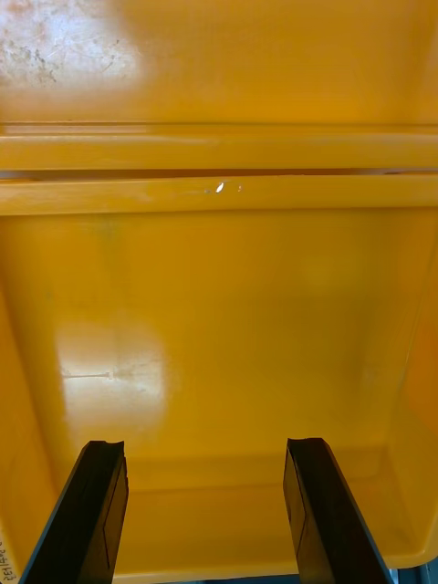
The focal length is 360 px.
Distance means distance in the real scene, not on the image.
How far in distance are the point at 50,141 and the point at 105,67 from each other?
0.08 metres

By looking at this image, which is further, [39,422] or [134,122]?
[39,422]

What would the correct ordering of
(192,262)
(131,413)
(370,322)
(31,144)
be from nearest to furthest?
(31,144)
(192,262)
(370,322)
(131,413)

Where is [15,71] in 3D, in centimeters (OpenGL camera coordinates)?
(-10.7, 11.6, -19.4)

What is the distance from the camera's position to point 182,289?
0.25 meters

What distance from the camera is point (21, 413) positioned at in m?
0.26

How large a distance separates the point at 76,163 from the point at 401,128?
189 millimetres

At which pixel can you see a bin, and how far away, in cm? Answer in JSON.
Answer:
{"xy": [220, 301], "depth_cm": 25.4}

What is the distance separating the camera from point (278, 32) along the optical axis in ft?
0.64

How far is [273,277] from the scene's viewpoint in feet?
0.82

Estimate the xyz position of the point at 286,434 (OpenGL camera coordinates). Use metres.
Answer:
(0.065, -0.130, -0.307)

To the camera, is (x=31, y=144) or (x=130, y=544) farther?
(x=130, y=544)

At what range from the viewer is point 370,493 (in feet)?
1.05

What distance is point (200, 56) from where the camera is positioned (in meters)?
0.20

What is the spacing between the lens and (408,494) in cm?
29.8

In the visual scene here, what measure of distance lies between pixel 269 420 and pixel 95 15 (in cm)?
30.0

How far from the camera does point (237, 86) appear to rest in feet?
0.67

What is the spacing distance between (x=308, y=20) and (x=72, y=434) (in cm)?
33.2
